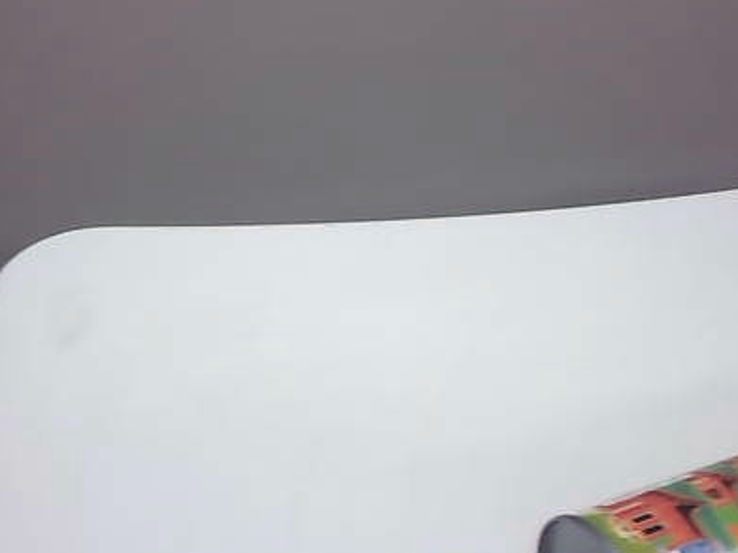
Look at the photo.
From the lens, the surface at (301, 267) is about 461 millimeters away.
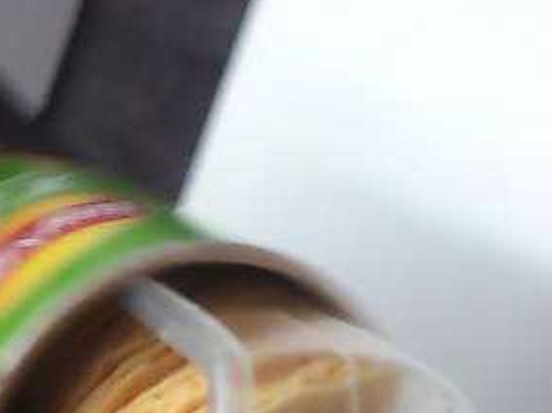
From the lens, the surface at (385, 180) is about 437 millimeters away.
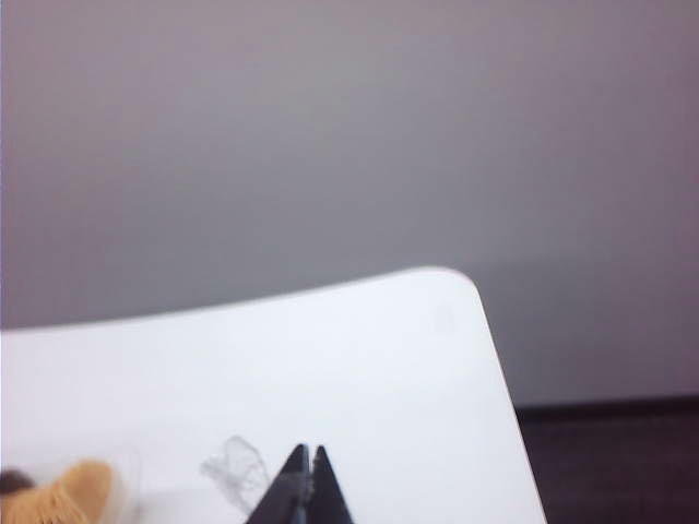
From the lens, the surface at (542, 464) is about 1086 millimeters away.
